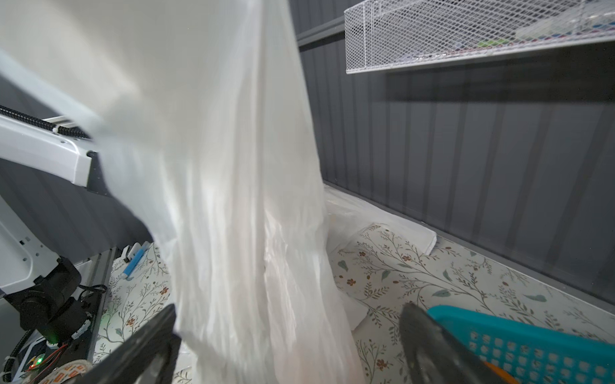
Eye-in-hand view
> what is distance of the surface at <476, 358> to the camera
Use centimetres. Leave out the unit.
6.8
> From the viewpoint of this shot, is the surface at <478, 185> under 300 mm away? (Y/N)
N
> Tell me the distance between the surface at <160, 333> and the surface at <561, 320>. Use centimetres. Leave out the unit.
51.6
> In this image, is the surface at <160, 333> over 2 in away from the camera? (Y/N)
Y
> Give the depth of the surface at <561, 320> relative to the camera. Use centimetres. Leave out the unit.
35.1
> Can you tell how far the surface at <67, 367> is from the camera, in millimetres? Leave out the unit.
363
